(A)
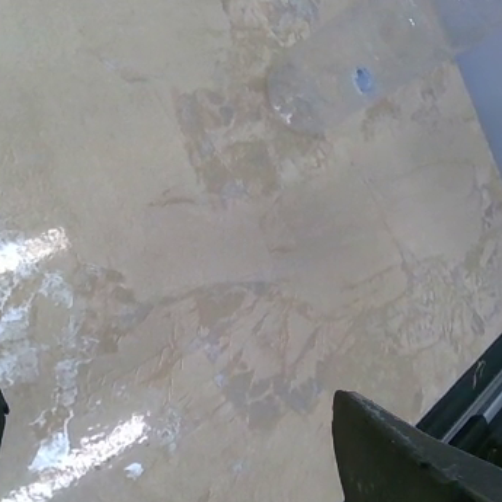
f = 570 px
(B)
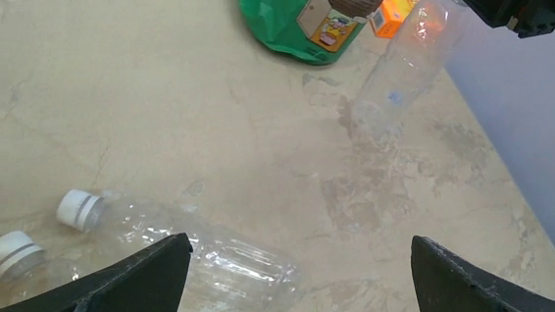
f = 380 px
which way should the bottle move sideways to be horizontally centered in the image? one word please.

left

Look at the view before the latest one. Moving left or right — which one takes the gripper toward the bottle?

right

